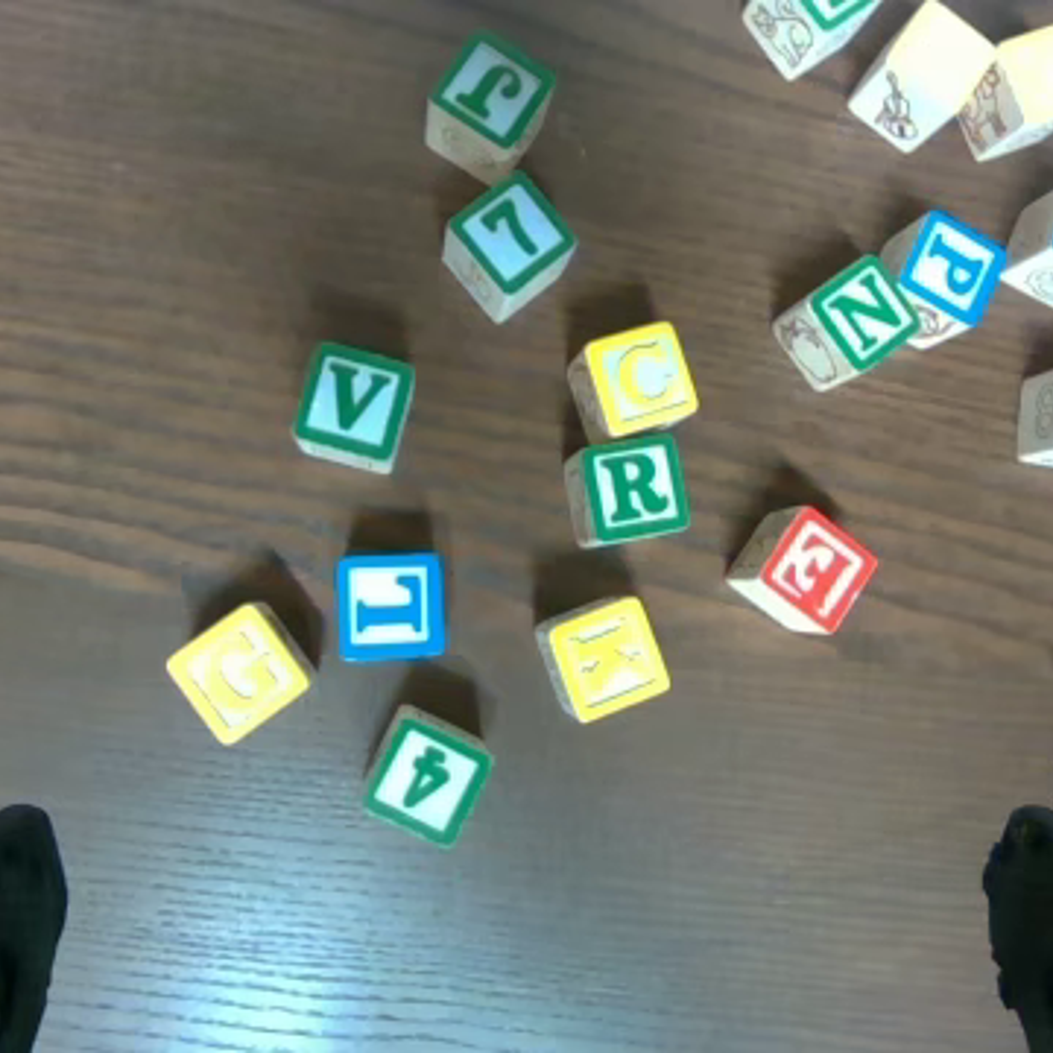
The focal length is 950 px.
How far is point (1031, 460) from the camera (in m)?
0.34
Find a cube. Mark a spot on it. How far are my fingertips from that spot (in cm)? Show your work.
Where the fingertips would meet: at (508, 864), depth ~ 9.5 cm
Cube: at (238, 671), depth ~ 27.1 cm
Forward = object depth - fingertip depth = 27.1 - 9.5 = 17.6 cm
Right of the fingertips ~ -7.9 cm
Down from the fingertips ~ 0.7 cm
Distance = sqrt(forward**2 + right**2 + down**2) = sqrt(17.6**2 + (-7.9)**2 + 0.7**2) = 19.3 cm
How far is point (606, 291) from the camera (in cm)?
32.4
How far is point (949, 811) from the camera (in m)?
0.33
